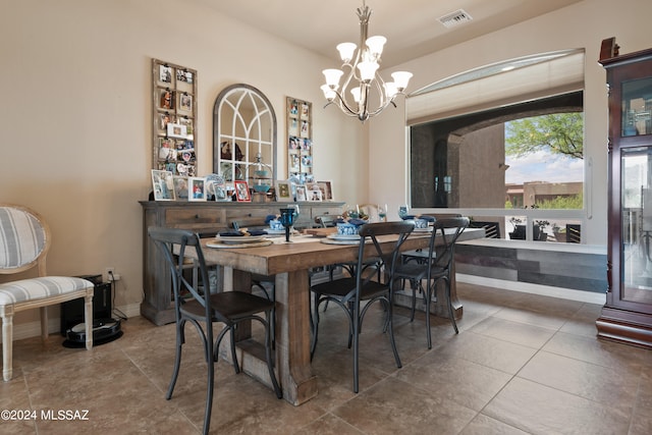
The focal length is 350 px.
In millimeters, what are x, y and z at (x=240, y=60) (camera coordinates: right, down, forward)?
(-948, -1748, 3855)

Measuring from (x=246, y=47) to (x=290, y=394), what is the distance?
3.63 m

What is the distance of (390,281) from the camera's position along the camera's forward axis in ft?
7.04

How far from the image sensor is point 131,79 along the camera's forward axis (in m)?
3.07

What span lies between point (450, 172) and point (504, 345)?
2881mm

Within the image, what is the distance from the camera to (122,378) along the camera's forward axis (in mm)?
1946

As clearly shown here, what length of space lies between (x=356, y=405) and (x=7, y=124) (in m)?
3.04

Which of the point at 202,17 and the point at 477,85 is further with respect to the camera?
the point at 477,85

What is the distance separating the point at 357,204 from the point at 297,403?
3801 millimetres

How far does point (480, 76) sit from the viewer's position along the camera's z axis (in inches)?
171

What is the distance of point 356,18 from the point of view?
12.4 ft

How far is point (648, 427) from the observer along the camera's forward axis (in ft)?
4.89

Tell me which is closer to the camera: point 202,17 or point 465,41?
point 202,17

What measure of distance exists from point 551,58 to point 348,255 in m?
3.65

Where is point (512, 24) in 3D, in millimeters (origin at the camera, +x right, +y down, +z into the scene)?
(2121, -2185, 3926)

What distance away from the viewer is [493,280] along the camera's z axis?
13.8 feet

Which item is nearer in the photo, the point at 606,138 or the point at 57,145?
the point at 57,145

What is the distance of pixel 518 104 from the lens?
413 cm

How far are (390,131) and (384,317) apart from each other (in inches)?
120

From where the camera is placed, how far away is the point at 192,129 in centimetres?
343

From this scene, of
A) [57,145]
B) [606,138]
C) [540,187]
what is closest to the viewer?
[57,145]

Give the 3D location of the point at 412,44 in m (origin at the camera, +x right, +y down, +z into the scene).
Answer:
(1.09, -2.19, 4.38)

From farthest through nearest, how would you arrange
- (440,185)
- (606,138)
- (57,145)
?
1. (440,185)
2. (606,138)
3. (57,145)
